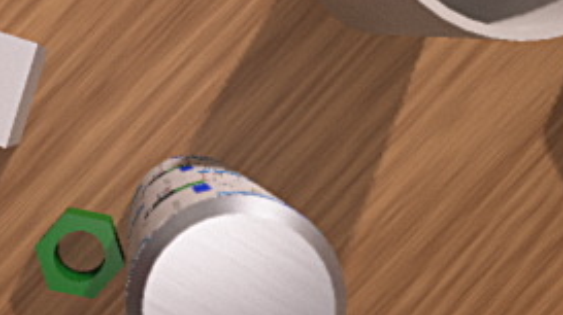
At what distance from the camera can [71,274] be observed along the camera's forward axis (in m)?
0.27

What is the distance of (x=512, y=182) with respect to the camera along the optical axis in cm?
32.1

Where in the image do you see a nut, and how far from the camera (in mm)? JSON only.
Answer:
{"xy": [71, 276], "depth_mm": 271}

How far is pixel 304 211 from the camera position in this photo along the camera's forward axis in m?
0.30

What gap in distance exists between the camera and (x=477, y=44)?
313 millimetres

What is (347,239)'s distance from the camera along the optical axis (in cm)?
30.7

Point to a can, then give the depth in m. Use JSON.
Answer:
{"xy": [227, 289], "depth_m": 0.160}

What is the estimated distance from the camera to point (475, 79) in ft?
1.03
